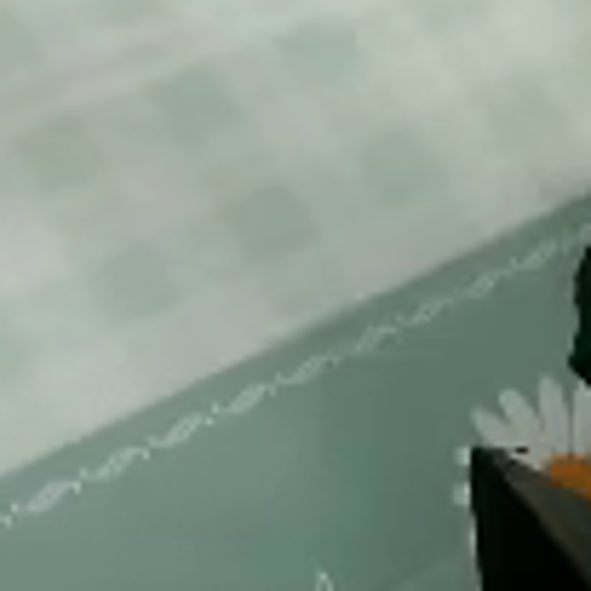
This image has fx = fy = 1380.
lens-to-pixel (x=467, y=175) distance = 0.716 m
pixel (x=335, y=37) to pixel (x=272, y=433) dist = 0.222 m
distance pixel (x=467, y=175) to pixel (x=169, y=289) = 0.170 m
